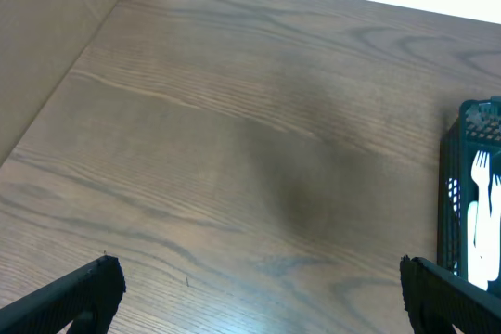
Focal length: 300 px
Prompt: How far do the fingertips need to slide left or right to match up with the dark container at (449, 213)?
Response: 26.2 cm right

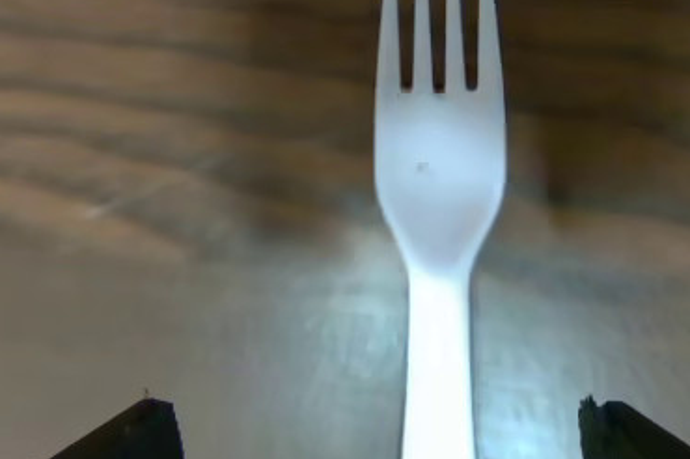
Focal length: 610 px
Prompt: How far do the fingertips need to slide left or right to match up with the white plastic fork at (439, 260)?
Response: 1.4 cm right

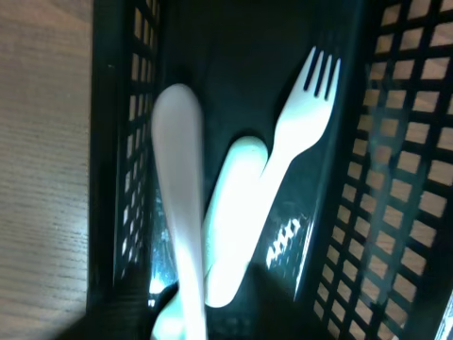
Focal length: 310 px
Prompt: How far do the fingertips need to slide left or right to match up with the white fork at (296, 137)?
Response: 5.6 cm right

